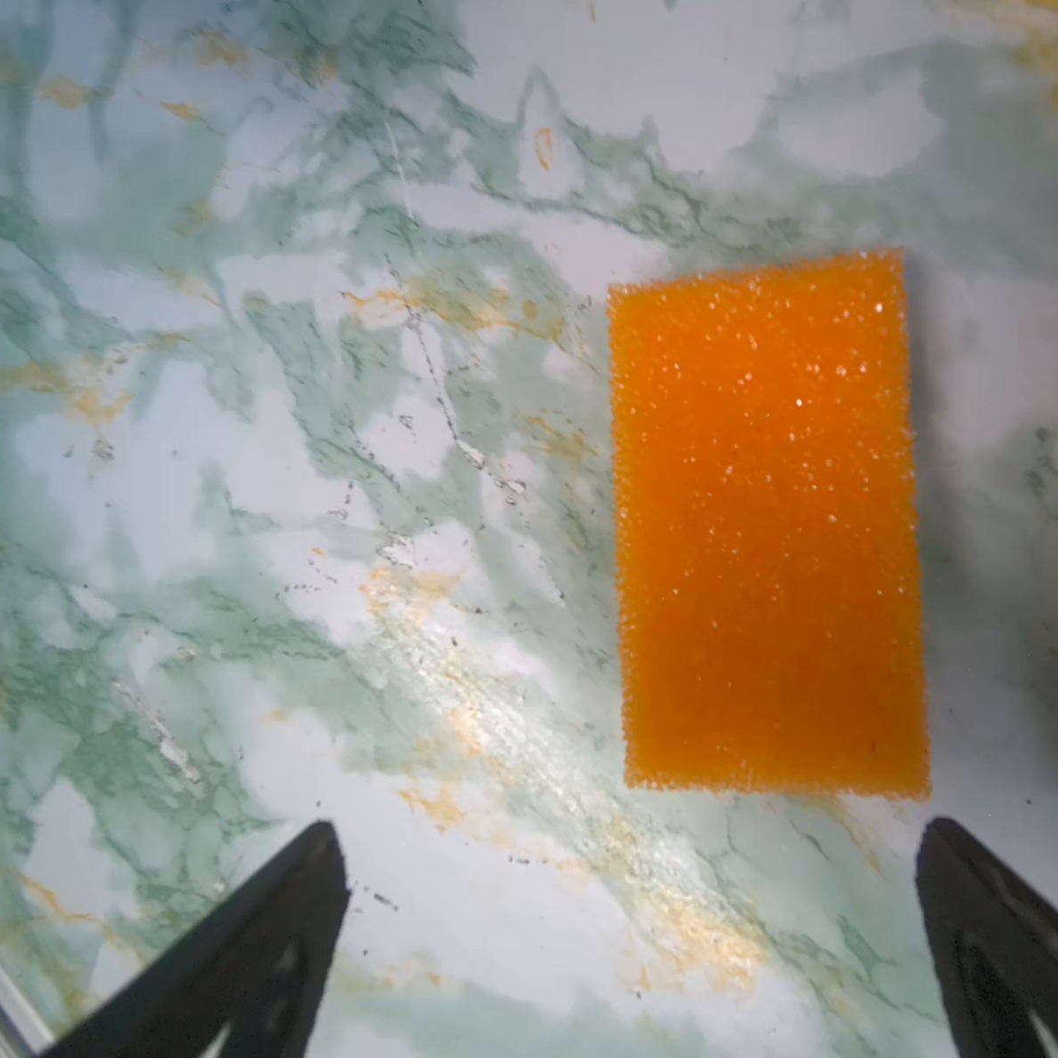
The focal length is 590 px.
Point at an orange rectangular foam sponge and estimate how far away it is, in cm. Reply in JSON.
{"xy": [761, 372], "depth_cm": 14.4}
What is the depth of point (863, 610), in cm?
13.7
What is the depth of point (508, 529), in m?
0.176
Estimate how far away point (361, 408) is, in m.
0.188
